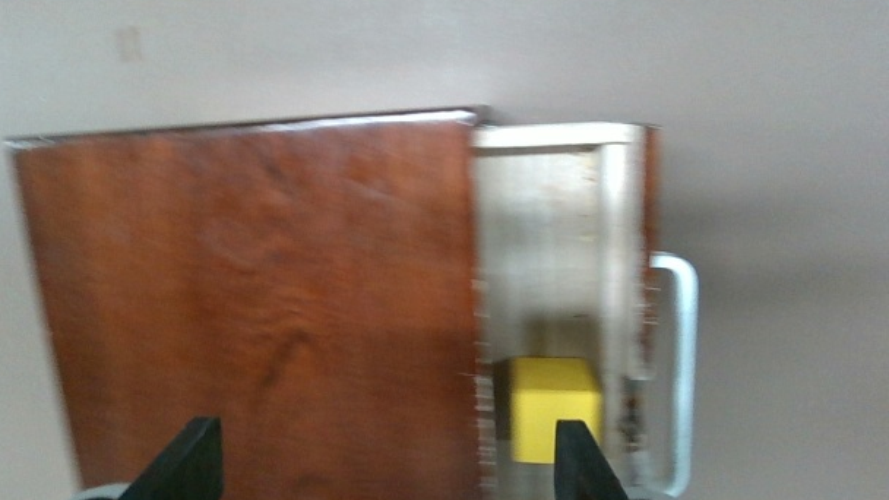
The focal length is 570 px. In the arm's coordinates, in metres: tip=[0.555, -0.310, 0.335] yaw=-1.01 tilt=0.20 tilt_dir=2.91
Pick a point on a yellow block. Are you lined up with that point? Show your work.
Yellow block: pixel (553, 388)
Where the gripper would land: (442, 280)
Error right in the picture: about 0.062 m
Error up in the picture: about -0.080 m
Picture right, in the arm's axes = (cos(yaw), sin(yaw)) = (cos(-1.01), sin(-1.01)) = (0.532, -0.847)
Picture up, in the arm's axes = (-sin(yaw), cos(yaw)) = (0.847, 0.532)
Move = error right * picture right + error up * picture up = 0.062 * (0.532, -0.847) + (-0.080) * (0.847, 0.532) = (-0.035, -0.095) m
Target = tip + move = (0.555, -0.310) + (-0.035, -0.095) = (0.520, -0.405) m
Length of the move = sqrt((-0.035)^2 + (-0.095)^2) = 0.101 m
Lined up (within 0.02 m)? 0.101 >= 0.02, so no
